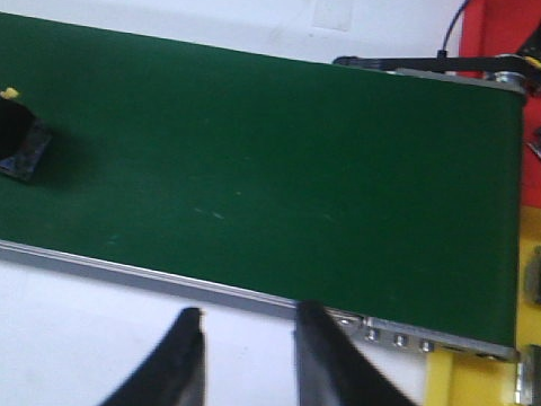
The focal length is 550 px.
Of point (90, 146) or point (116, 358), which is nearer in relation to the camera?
point (90, 146)

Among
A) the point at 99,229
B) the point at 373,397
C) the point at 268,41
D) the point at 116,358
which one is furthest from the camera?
the point at 268,41

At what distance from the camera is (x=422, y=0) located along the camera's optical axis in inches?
17.65

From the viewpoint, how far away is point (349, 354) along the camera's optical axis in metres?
0.09

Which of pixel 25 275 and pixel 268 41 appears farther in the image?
pixel 268 41

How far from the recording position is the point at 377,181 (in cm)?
32.0

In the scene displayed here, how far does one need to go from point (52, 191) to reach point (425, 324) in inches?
8.62

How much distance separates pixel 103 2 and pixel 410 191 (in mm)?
299

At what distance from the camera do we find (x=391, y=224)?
31.2 cm

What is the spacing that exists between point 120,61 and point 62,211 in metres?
0.10

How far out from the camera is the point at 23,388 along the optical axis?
350mm

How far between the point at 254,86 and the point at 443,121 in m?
0.11

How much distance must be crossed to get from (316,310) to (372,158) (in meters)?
0.22

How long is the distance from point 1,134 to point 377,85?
21.5cm

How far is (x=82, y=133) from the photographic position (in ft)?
1.08

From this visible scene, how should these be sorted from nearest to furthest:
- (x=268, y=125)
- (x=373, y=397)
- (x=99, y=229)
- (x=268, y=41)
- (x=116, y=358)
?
(x=373, y=397)
(x=99, y=229)
(x=268, y=125)
(x=116, y=358)
(x=268, y=41)

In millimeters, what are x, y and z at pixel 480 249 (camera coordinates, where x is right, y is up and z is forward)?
(113, -25, 307)

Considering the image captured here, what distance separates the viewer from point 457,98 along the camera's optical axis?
0.34m

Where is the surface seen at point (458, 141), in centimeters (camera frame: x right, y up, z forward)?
(10.9, 3.6, 32.8)

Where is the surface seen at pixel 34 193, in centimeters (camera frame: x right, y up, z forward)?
(-13.6, 0.6, 31.7)

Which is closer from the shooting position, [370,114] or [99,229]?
[99,229]

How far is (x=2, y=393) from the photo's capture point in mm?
349

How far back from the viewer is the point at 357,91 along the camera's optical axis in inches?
13.32
